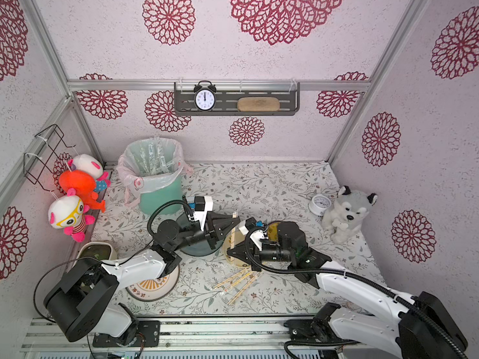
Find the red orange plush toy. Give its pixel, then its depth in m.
(89, 196), 0.982 m
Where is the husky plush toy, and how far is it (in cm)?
(344, 218), 85.6 cm
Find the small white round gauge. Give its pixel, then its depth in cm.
(319, 203), 103.1 cm
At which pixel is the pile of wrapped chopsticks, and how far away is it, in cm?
(237, 284), 85.6 cm
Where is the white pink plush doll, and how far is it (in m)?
(102, 179), 1.047 m
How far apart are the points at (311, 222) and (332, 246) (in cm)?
12.2
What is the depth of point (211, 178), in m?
1.179
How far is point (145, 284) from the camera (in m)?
0.854
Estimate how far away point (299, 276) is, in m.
0.616
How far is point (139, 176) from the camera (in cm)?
82.6
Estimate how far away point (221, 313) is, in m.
0.797
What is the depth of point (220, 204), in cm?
107.9
